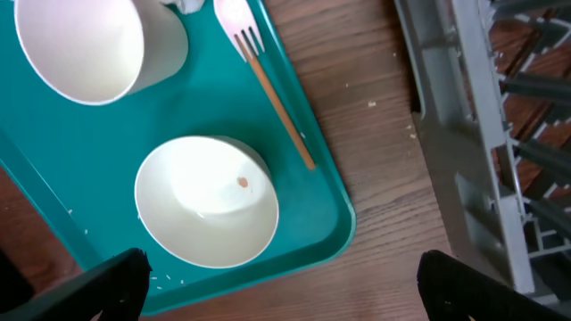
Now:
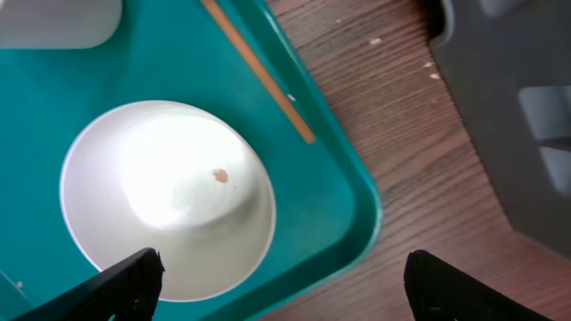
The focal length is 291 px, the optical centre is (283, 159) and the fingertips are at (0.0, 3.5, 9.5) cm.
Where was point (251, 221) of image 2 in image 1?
[260, 216]
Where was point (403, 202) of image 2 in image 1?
[374, 221]
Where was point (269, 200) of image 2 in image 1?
[275, 204]
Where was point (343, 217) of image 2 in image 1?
[328, 224]
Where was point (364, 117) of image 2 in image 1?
[355, 156]
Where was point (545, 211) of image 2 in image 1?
[466, 249]
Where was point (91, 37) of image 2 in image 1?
[166, 76]
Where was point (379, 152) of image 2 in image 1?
[363, 183]
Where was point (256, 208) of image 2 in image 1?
[264, 208]
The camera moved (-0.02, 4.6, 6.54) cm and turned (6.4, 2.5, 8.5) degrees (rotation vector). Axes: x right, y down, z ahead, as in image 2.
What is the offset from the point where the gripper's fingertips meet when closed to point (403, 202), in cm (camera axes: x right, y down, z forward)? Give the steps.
Same point in image 1: (374, 221)
Lens distortion: small
With the camera's turn undone = (374, 221) rotated by (-6.4, -2.5, -8.5) degrees = (373, 241)
Parallax in y = 241 - 202 = 39 px
Pixels from centre = 241 - 159 = 82 px
Depth = (focal length · move down - pixels from centre · move ahead) / parallax = (291 · 4.6 - 82 · 6.54) / 39 = (1338.6 - 536.28) / 39 = 802.32 / 39 = 20.6 cm
Right of the camera = (x - centre x) · depth / focal length = (403 - 283) · 20.6 / 291 = 8.5 cm
Down from the camera = (y - centre y) · depth / focal length = (202 - 159) · 20.6 / 291 = 3.0 cm
From the fingertips = (right, down, depth) - fingertips = (8.5, 3.0, 20.6) - (0.0, 3.5, 9.5) = (8.5, -0.5, 11.1) cm
Between the fingers? no
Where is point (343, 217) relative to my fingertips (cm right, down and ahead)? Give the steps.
Same point in image 1: (328, 224)
Lens distortion: small
With the camera's turn undone = (328, 224) rotated by (-6.4, -2.5, -8.5) degrees = (328, 252)
Parallax in y = 252 - 217 = 35 px
Pixels from centre = 252 - 159 = 93 px
Depth = (focal length · move down - pixels from centre · move ahead) / parallax = (291 · 4.6 - 93 · 6.54) / 35 = (1338.6 - 608.22) / 35 = 730.38 / 35 = 20.9 cm
Right of the camera = (x - centre x) · depth / focal length = (343 - 283) · 20.9 / 291 = 4.3 cm
Down from the camera = (y - centre y) · depth / focal length = (217 - 159) · 20.9 / 291 = 4.2 cm
From the fingertips = (right, down, depth) - fingertips = (4.3, 4.2, 20.9) - (0.0, 3.5, 9.5) = (4.3, 0.7, 11.4) cm
Between the fingers? no
